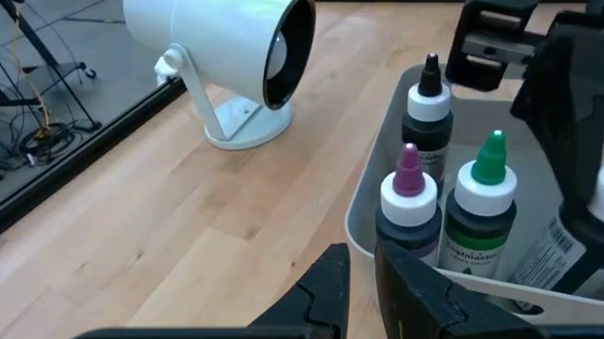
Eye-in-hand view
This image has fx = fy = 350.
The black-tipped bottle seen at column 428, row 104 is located 14.4 cm from the end effector's fingertips.
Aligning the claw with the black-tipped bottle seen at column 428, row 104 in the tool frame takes 5.4 cm to the right and 3.1 cm up.
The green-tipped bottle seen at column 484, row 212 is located 8.7 cm from the end effector's fingertips.
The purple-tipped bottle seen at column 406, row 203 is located 6.2 cm from the end effector's fingertips.
